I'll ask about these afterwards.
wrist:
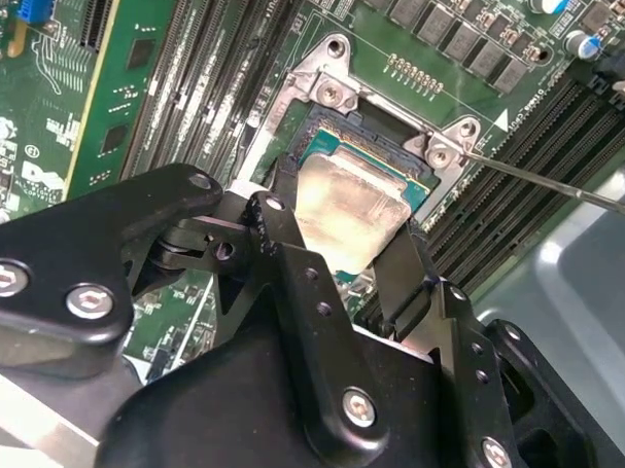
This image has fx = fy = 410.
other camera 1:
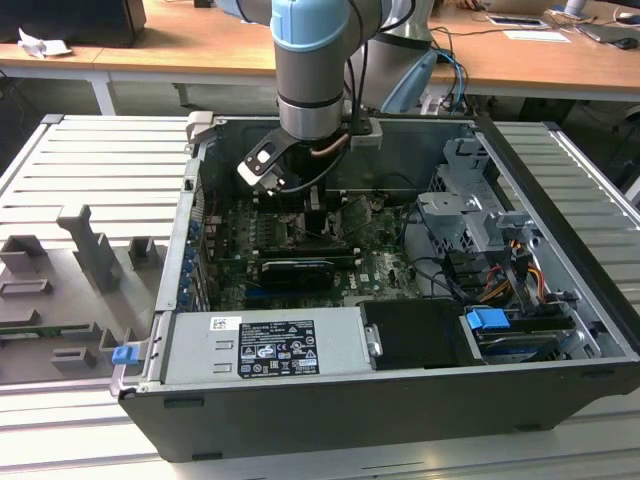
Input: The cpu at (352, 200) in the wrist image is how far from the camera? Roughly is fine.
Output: It's 6 inches away.
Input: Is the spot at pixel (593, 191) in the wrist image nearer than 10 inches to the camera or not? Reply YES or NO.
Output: YES
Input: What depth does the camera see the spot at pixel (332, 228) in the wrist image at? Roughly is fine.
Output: Estimated at 6 inches.
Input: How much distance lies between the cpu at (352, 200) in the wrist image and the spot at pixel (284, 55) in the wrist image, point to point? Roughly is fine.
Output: About 2 inches.
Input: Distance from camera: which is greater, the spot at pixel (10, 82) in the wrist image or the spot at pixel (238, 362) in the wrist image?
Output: The spot at pixel (10, 82) in the wrist image, by depth.
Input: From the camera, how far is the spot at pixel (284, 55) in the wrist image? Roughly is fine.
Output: Depth: 5 inches.
